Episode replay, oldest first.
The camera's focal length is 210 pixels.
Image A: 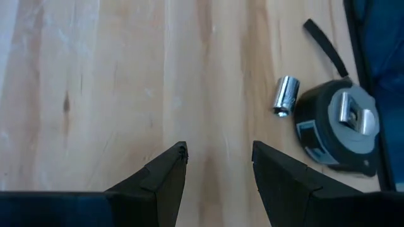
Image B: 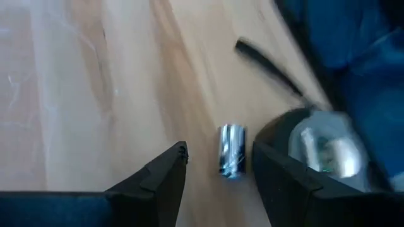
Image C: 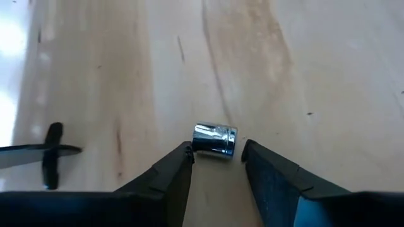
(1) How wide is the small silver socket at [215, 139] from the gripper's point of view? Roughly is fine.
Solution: Approx. 2 cm.
